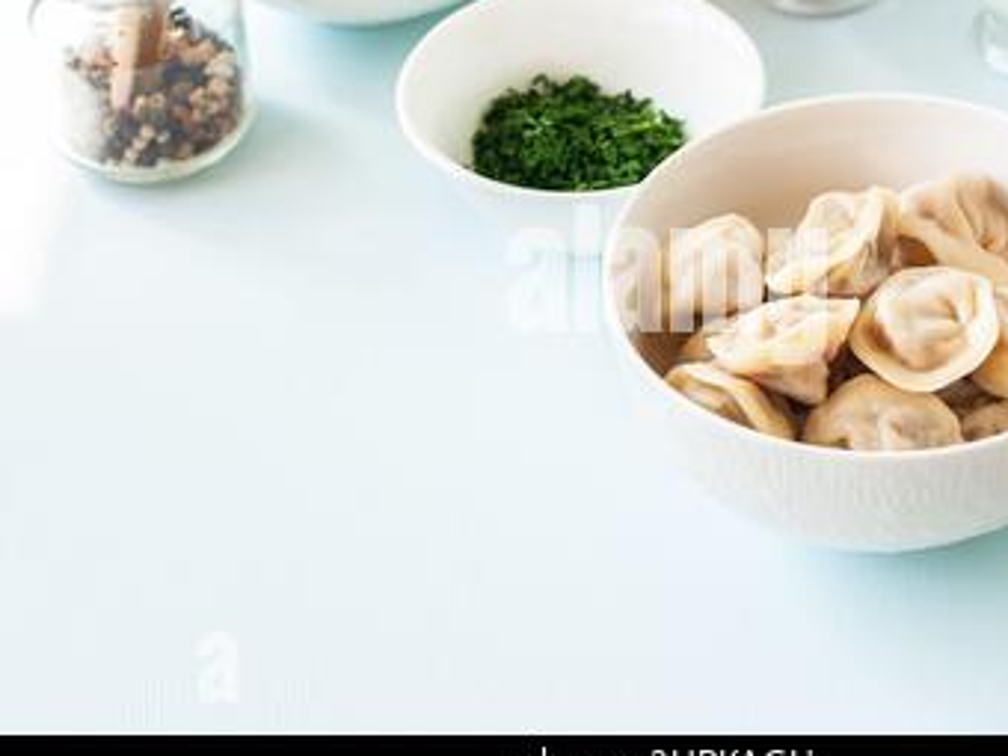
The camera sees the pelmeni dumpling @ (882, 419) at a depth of 81.9 centimetres.
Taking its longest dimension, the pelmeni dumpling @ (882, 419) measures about 3.9 centimetres.
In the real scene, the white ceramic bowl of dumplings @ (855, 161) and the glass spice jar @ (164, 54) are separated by 22.4 centimetres, point to point.
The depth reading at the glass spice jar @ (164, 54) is 96.2 centimetres.
